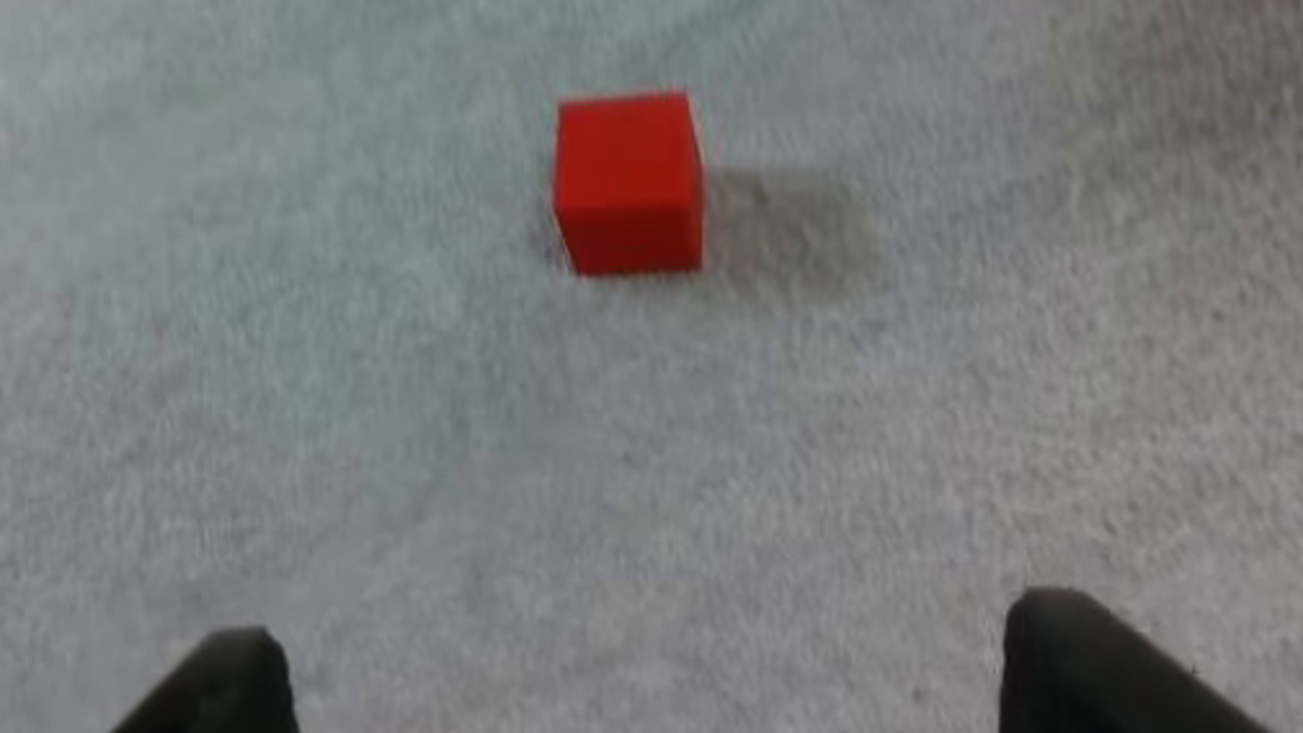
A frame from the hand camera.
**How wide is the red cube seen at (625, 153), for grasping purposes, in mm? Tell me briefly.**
The red cube seen at (625, 153) is roughly 41 millimeters across.

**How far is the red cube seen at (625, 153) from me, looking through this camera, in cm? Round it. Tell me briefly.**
Looking through the camera, the red cube seen at (625, 153) is about 45 centimeters away.

